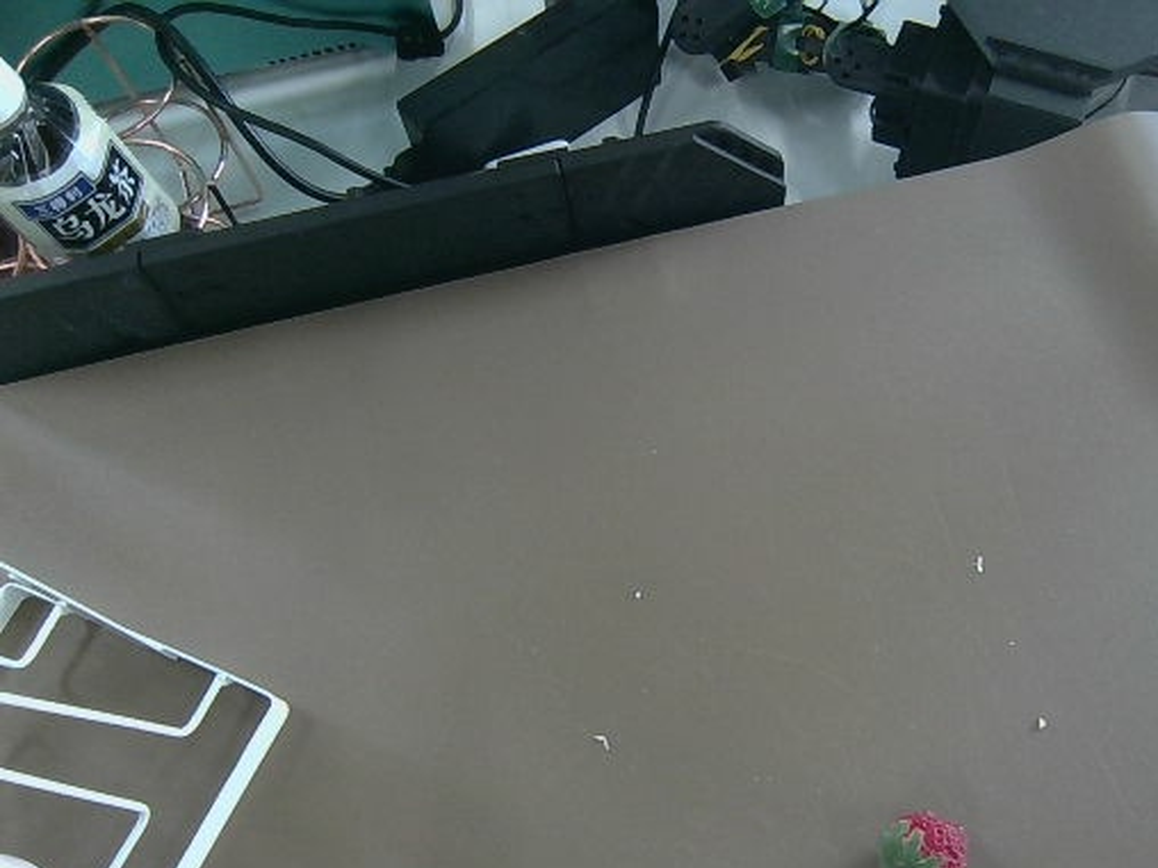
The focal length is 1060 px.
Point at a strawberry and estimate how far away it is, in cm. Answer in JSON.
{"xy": [924, 848], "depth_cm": 38.4}
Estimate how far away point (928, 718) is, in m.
0.431
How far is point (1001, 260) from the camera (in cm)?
51.1
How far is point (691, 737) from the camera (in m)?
0.428
